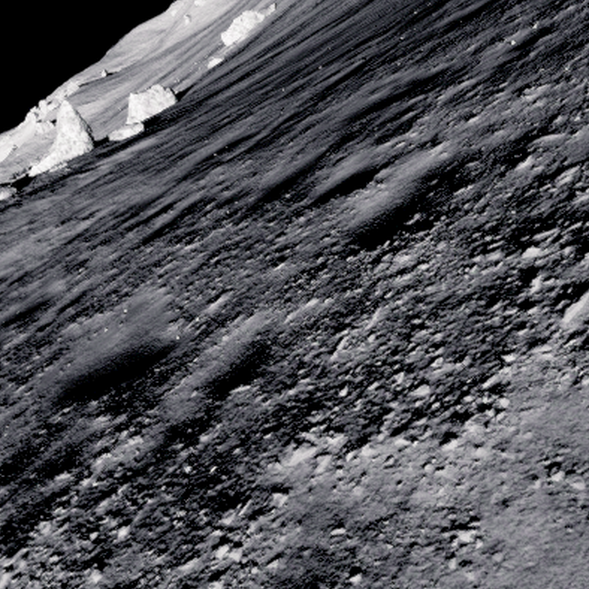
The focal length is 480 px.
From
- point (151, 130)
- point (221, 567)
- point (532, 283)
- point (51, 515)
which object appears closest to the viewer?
point (221, 567)

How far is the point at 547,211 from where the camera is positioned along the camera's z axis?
7.65 ft

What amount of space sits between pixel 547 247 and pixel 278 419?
4.90 feet

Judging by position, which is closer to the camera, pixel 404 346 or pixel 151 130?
pixel 404 346

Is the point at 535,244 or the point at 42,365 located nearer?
the point at 535,244

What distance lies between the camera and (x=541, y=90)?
339 centimetres

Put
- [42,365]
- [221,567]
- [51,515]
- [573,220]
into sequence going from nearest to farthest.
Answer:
1. [221,567]
2. [573,220]
3. [51,515]
4. [42,365]

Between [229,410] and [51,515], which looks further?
[51,515]

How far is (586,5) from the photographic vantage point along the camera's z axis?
4323 millimetres

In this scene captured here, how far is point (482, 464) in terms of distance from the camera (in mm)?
1551

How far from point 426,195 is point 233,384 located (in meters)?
1.75

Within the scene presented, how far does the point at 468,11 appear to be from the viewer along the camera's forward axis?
6.95m

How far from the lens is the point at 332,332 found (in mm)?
2579

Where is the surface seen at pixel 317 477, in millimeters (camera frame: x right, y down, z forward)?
(97, 732, 1900)

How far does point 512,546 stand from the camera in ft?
4.33

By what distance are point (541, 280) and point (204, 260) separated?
323 cm

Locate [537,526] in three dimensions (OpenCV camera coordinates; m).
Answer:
(0.70, 0.66, 1.32)

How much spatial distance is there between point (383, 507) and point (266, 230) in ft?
9.86

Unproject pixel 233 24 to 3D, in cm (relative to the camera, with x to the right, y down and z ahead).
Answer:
(-806, -3683, 6641)

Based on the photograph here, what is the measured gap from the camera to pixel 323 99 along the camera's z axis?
24.6ft

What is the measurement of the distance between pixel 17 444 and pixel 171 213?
12.9 ft

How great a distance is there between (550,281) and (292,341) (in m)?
1.38

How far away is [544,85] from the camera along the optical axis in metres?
3.42
